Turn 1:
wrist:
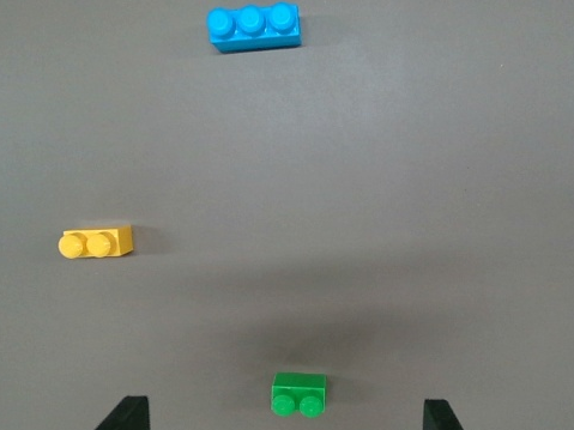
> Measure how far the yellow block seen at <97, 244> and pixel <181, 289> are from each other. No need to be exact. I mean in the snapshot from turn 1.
~0.11 m.
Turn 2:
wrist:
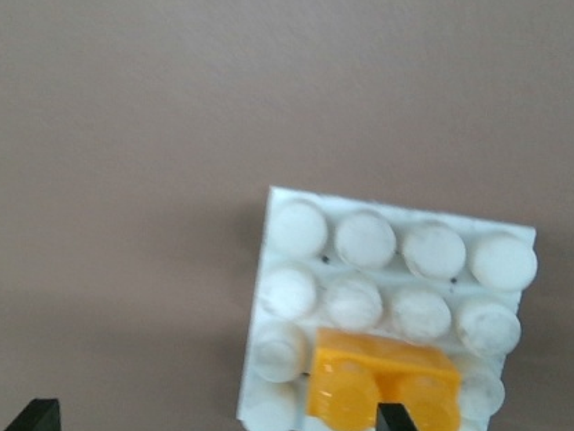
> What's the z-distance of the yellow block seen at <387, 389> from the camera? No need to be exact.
~0.23 m.
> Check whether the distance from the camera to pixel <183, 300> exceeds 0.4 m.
No.
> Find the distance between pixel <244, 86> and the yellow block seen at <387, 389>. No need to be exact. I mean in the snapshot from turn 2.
~0.15 m.
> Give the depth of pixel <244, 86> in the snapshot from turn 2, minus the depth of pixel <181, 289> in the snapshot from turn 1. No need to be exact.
-0.31 m.
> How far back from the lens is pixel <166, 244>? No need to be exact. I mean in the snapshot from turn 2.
~0.28 m.
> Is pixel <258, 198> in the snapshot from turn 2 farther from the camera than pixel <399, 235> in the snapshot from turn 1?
No.
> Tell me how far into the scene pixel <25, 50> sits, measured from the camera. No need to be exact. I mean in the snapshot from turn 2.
~0.26 m.
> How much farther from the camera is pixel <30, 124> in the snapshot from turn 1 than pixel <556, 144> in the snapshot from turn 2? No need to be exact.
0.31 m.
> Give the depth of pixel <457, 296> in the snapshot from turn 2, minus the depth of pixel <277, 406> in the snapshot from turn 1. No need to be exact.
-0.25 m.
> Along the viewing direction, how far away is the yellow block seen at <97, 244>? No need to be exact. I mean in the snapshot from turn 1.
~0.52 m.
